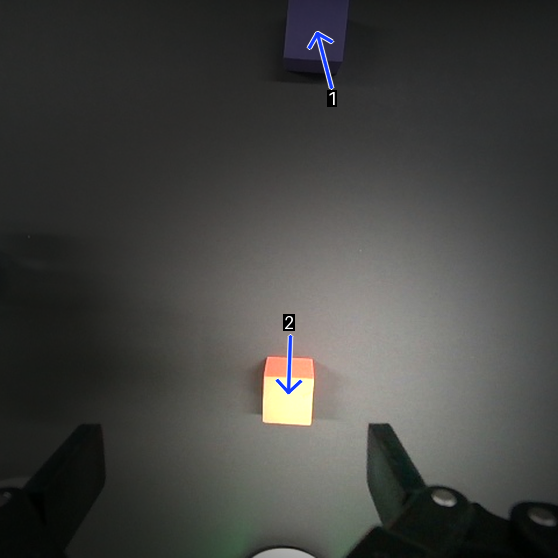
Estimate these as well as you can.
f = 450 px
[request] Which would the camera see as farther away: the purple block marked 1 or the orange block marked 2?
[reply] the orange block
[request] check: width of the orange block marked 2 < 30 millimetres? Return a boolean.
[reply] false
